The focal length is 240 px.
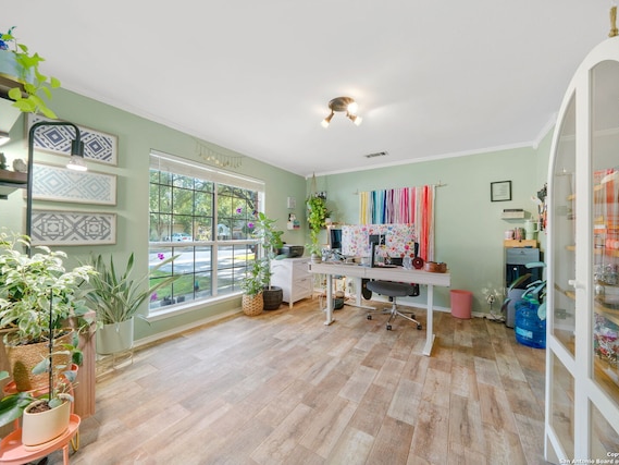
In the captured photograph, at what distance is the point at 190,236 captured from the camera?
310 centimetres

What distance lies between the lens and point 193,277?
3.14 meters

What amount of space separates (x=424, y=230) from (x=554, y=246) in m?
2.65

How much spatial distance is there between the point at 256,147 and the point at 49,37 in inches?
86.4

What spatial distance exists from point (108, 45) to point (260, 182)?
2531mm

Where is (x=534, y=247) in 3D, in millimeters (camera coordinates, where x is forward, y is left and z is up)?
(3052, -2837, -190)

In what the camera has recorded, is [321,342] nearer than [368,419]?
No

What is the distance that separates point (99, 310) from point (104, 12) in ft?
6.99

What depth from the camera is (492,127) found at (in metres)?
2.86

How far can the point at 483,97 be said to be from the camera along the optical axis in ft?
7.31

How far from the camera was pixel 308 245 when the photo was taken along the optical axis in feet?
14.3

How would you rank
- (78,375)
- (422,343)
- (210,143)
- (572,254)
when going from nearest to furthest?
(572,254), (78,375), (422,343), (210,143)

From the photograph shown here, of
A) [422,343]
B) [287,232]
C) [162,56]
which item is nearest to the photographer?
[162,56]

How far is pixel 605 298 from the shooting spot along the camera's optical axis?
944 mm

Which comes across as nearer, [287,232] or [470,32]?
[470,32]

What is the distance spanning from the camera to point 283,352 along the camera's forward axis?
94.0 inches

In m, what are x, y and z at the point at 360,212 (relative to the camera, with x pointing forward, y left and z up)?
(4.47, -0.95, 0.37)

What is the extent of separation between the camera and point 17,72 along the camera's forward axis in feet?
3.76

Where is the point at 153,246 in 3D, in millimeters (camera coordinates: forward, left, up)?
(2699, 1813, -162)

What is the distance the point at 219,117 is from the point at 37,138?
1.50 meters

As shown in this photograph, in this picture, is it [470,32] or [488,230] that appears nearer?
[470,32]

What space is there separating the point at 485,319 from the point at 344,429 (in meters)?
2.98

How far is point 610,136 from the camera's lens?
93 centimetres
